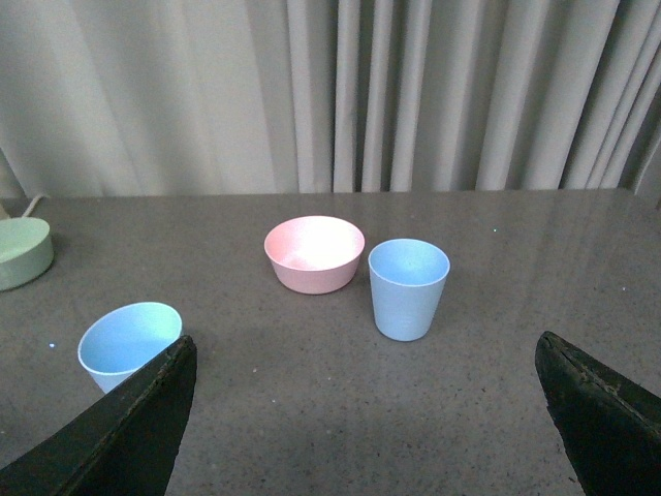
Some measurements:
- To fix the centring error on the mint-green bowl at (24, 255), should the camera be rotated right or left?
(A) left
(B) right
- (A)
- Which vertical edge of the frame is the closest one to the mint-green bowl at (24, 255), right or left?
(A) left
(B) right
- (A)
